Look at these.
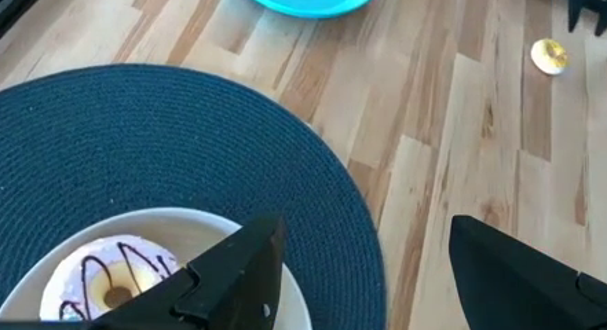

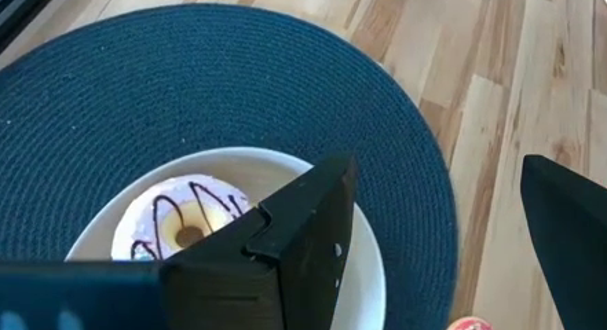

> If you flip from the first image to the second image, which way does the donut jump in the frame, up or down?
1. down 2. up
2
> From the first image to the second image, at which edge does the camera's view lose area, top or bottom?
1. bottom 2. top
2
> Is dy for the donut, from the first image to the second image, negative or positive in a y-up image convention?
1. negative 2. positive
2
